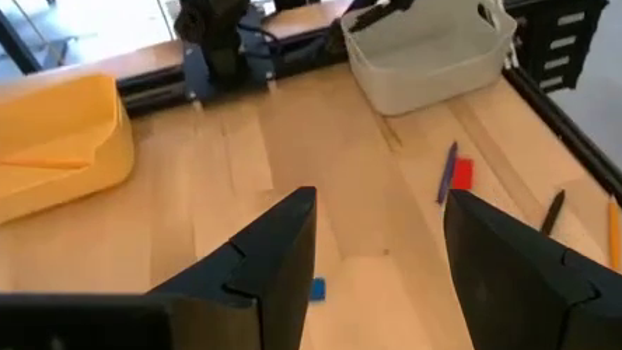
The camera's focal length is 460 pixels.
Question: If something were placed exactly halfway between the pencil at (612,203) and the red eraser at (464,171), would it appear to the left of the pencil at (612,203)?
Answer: Yes

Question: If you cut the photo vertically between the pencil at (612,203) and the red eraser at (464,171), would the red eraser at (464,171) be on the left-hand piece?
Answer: Yes

